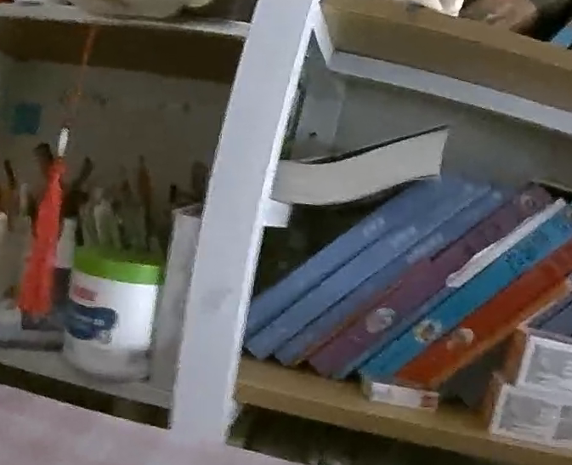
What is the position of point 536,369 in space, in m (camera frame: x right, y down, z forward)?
(0.180, 0.097, 0.425)

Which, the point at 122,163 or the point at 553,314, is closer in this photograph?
the point at 553,314

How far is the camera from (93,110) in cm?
77.0

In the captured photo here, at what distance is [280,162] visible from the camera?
1.529 ft

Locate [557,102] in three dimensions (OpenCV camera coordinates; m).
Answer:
(0.226, -0.119, 0.506)

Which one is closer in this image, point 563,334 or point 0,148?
point 563,334

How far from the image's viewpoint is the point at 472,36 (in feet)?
1.406

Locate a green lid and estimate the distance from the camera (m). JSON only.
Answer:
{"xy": [118, 267], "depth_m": 0.509}

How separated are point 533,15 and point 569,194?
15.6cm

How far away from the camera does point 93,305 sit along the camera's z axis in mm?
507

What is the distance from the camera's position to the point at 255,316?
51.8 cm

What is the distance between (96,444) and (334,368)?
0.670 feet

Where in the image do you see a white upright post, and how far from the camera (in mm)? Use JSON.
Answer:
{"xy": [260, 127], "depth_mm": 426}

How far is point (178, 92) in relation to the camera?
752 mm

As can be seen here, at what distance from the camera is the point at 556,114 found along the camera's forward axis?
1.716 ft

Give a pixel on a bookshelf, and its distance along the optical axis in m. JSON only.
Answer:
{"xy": [523, 442], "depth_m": 0.423}

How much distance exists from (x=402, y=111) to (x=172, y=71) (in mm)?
269

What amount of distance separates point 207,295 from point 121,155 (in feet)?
1.258

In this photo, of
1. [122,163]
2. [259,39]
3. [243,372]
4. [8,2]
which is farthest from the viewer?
[122,163]

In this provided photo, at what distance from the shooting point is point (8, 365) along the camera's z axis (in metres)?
0.516
